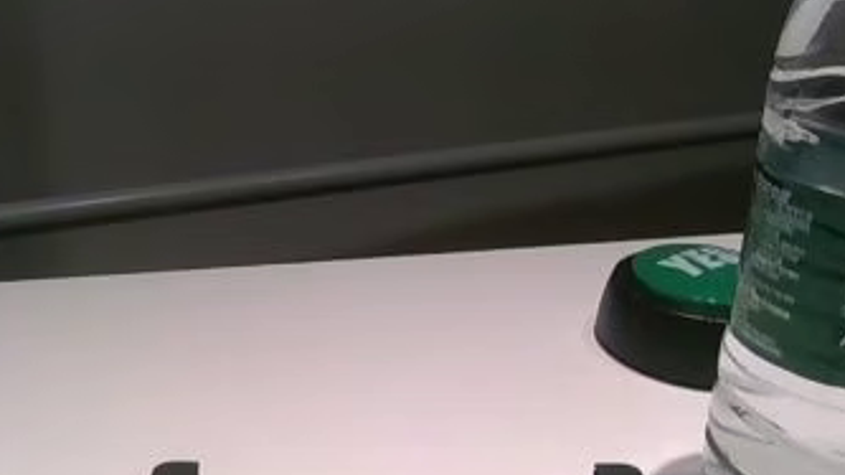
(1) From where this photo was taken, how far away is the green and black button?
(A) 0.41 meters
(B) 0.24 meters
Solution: A
